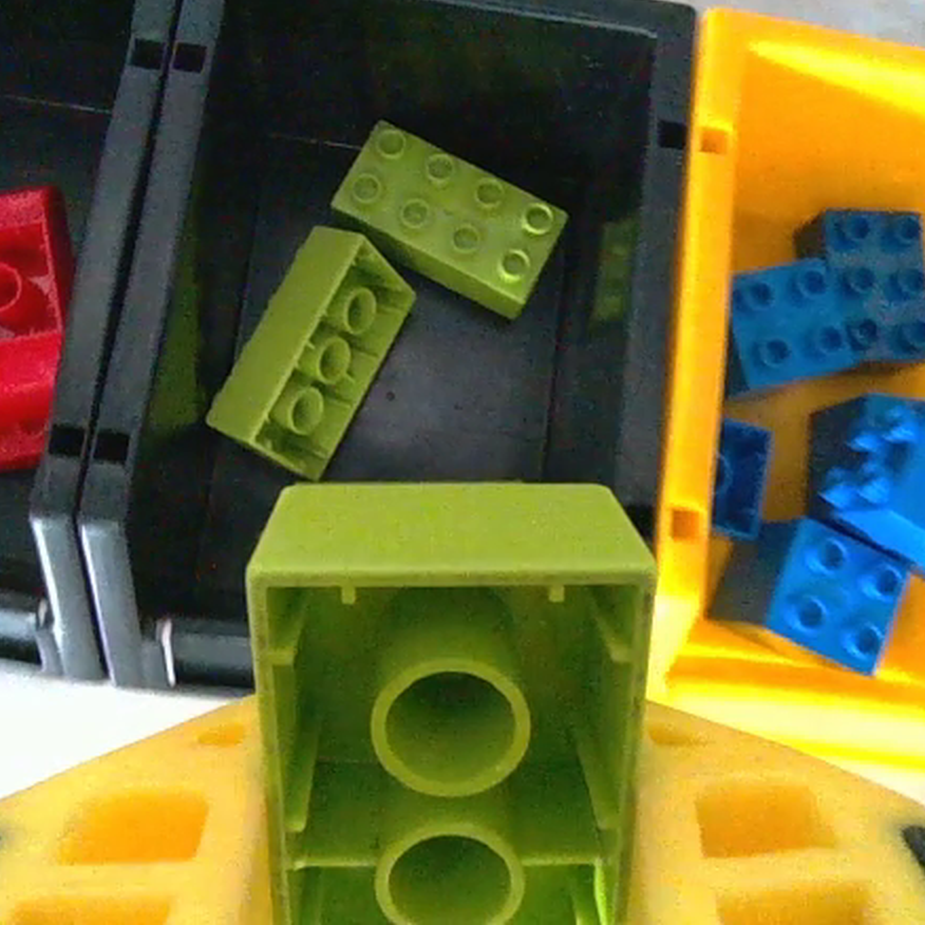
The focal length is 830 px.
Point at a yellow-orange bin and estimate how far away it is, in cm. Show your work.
Location: (816, 121)
Opposite edges: (869, 765), (906, 46)
Size in the image = sqrt((906 - 869)^2 + (765 - 46)^2) = 720 px
Actual size: about 18.1 cm
Depth = focal length * actual size / size in the image = 830 * 18.1 / 720 = 20.9 cm
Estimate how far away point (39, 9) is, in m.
0.213
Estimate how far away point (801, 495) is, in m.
0.255
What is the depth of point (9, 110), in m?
0.262
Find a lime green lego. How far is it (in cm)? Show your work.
Location: (450, 634)
Opposite edges: (260, 704), (640, 704)
Size in the image = 640 - 260 = 380 px
Actual size: about 3.0 cm
Depth = focal length * actual size / size in the image = 830 * 3.0 / 380 = 6.6 cm
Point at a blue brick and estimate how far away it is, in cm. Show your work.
Location: (812, 586)
Opposite edges: (792, 640), (834, 528)
Size in the image = sqrt((834 - 792)^2 + (640 - 528)^2) = 120 px
Actual size: about 3.1 cm
Depth = focal length * actual size / size in the image = 830 * 3.1 / 120 = 21.4 cm
